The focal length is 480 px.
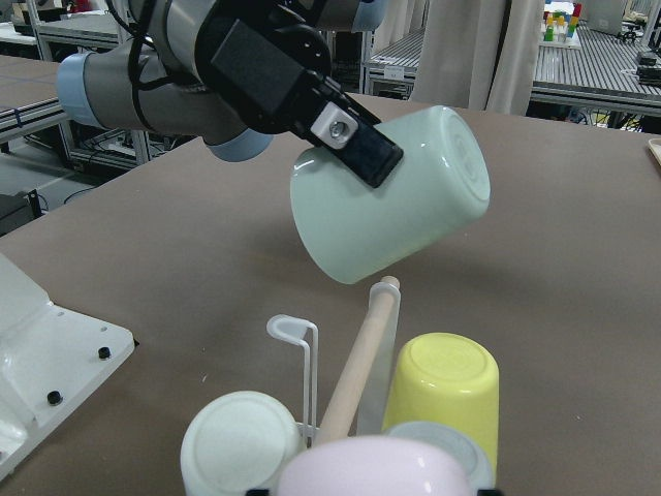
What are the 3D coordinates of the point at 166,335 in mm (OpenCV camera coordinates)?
(-177, 95, 512)

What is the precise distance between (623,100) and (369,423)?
5.845 feet

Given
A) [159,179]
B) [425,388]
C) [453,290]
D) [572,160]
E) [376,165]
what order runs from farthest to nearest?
1. [572,160]
2. [159,179]
3. [453,290]
4. [425,388]
5. [376,165]

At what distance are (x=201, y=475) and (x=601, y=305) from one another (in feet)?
1.748

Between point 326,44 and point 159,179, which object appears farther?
point 159,179

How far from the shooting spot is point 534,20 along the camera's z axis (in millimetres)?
1581

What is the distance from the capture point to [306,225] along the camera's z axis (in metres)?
0.254

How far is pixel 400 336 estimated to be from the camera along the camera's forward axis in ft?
1.716

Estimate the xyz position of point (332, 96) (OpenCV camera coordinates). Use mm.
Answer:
(0, -75, 239)

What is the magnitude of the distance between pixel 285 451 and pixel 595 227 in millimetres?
688

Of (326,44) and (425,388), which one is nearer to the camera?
(425,388)

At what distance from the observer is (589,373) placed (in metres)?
0.484

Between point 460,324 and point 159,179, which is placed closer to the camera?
point 460,324

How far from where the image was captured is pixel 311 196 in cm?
25.1

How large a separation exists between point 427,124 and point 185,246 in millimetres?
500

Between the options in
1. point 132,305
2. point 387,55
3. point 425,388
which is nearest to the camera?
point 425,388

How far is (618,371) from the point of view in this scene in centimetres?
48.8

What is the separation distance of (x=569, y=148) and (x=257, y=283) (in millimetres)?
802

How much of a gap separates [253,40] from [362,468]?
211mm

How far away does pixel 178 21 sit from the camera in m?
0.316

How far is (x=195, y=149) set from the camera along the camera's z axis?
0.969 m

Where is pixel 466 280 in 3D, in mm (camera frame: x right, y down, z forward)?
(173, 44, 615)

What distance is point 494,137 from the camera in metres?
1.089
